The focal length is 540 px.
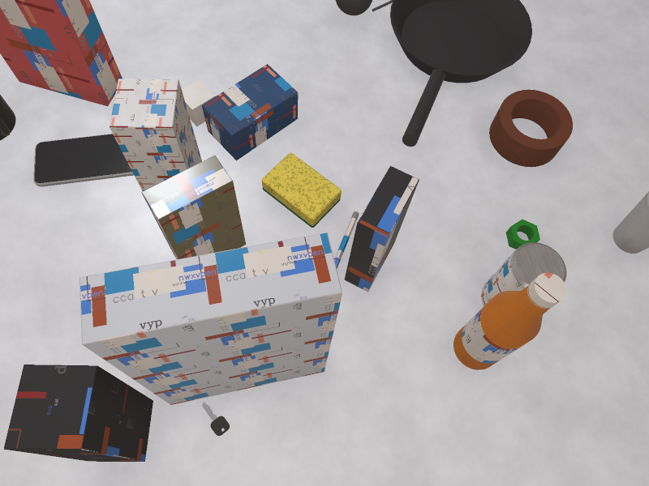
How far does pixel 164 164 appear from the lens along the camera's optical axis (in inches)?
25.80

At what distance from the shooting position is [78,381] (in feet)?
1.543

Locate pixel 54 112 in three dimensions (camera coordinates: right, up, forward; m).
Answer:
(-0.422, 0.205, 0.838)

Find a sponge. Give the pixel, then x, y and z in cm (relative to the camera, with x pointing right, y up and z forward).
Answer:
(301, 189), at (-3.3, 7.6, 76.8)

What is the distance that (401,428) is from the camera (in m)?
0.664

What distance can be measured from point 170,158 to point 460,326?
17.04 inches

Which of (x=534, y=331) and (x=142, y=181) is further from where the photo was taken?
(x=142, y=181)

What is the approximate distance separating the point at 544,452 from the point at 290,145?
551 mm

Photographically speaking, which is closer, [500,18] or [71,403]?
[71,403]

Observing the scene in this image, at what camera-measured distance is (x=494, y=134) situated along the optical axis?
0.839m

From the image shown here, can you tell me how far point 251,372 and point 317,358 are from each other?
2.98 inches

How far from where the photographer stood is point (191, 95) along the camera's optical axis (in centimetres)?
81.2

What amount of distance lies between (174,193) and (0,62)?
1.698ft

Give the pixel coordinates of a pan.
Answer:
(457, 44)

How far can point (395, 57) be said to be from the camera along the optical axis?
36.19 inches

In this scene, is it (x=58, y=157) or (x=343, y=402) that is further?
(x=58, y=157)

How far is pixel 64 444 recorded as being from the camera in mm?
449

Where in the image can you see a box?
[153,129]

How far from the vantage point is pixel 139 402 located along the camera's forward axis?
1.983 feet

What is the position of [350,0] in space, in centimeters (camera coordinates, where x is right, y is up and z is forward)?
(4.3, 41.0, 90.6)
